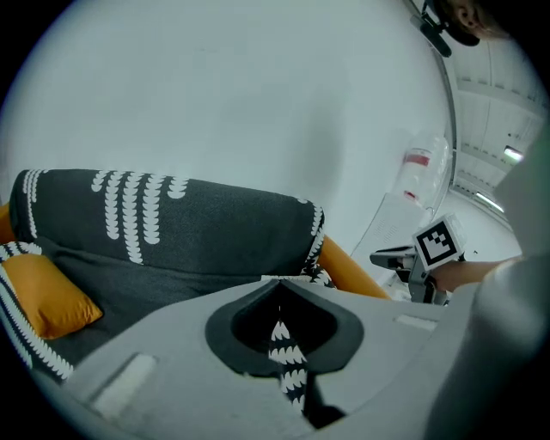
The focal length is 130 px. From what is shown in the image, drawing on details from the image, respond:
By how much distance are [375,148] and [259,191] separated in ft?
1.970

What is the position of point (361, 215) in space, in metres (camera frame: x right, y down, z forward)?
(0.491, -0.015, 0.694)

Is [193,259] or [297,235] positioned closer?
[193,259]

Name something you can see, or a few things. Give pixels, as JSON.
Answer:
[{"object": "blanket", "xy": [289, 365]}]

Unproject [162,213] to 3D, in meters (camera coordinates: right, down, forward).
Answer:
(-0.287, -0.010, 0.260)

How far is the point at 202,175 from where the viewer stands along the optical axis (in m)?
0.326

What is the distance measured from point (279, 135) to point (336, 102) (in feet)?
0.842

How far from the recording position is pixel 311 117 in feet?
1.149

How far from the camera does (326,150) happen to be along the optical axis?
0.425m

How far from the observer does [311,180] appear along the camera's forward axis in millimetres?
462

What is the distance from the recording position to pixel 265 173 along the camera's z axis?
0.392m

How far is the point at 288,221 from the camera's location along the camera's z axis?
419 mm

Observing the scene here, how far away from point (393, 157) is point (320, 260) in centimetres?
74.0

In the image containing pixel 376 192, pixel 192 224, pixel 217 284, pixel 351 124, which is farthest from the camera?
pixel 376 192

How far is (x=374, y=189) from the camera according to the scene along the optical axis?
0.633 metres

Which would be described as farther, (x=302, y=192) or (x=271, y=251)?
(x=302, y=192)

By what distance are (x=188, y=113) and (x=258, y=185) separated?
28.3cm

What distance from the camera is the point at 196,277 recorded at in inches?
12.55
